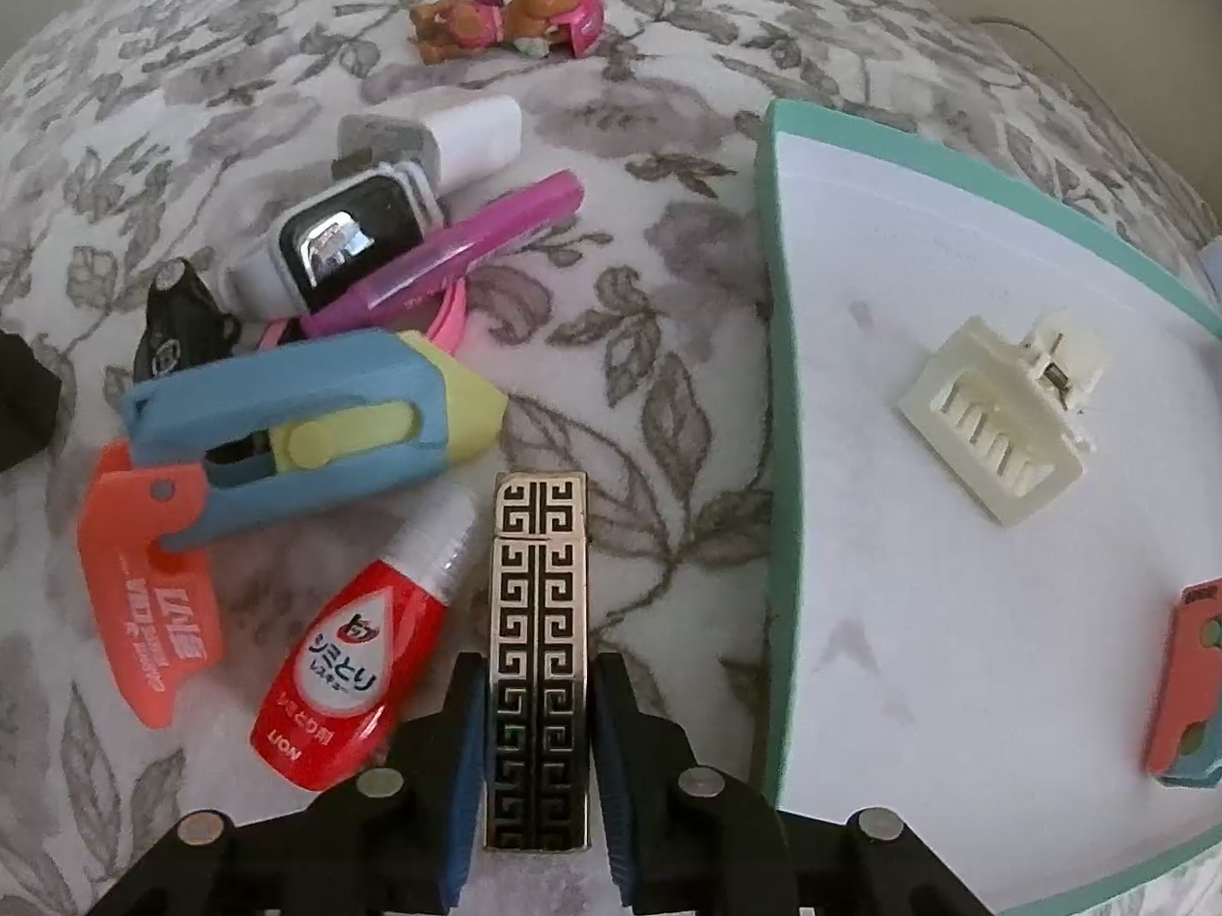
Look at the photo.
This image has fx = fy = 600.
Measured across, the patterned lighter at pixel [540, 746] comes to 0.02 meters.
